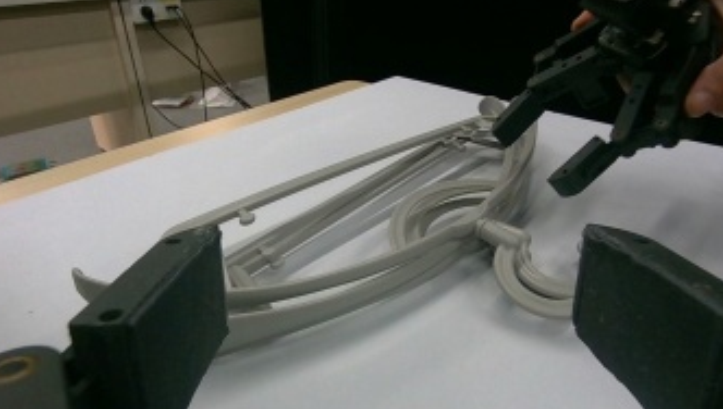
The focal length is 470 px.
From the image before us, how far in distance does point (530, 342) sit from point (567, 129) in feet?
1.121

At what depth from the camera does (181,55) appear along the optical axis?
1.655m

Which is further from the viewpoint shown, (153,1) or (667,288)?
(153,1)

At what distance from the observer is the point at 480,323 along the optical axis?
0.272 m

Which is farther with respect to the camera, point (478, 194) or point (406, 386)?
point (478, 194)

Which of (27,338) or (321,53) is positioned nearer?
(27,338)

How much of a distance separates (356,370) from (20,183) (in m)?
0.410

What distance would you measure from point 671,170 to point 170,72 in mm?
1610

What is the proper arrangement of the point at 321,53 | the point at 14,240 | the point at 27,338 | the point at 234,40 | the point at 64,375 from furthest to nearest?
the point at 234,40 → the point at 321,53 → the point at 14,240 → the point at 27,338 → the point at 64,375

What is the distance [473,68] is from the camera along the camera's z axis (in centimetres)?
115.7

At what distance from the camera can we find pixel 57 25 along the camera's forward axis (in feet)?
4.556

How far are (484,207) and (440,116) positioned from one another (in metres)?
0.269

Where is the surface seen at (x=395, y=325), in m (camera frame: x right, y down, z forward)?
(0.019, 0.070, 0.270)

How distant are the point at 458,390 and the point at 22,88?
64.22 inches

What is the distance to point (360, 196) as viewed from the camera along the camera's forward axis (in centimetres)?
37.2

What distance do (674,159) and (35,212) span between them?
57.9 centimetres

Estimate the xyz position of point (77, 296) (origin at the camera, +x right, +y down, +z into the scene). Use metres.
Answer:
(-0.175, 0.057, 0.288)

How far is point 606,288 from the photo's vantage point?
0.293 ft

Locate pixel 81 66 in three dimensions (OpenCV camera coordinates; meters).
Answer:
(-0.874, -0.432, 1.474)

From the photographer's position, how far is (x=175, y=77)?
1672 mm

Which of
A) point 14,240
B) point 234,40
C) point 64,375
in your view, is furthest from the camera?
point 234,40

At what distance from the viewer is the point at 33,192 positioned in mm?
441

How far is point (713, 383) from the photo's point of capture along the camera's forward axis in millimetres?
66
